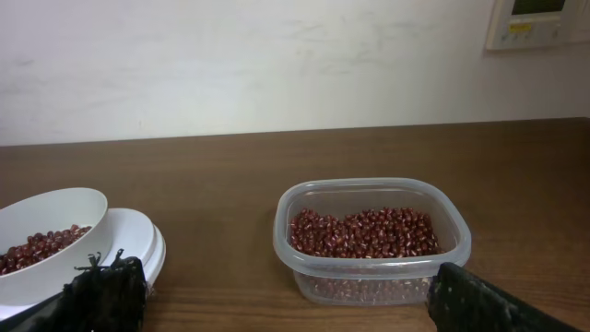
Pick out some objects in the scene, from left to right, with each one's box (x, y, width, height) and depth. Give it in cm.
white plate: [0, 208, 166, 113]; 32.1 cm
clear plastic container: [273, 178, 198, 128]; 24.2 cm
white wall thermostat: [487, 0, 95, 50]; 49.7 cm

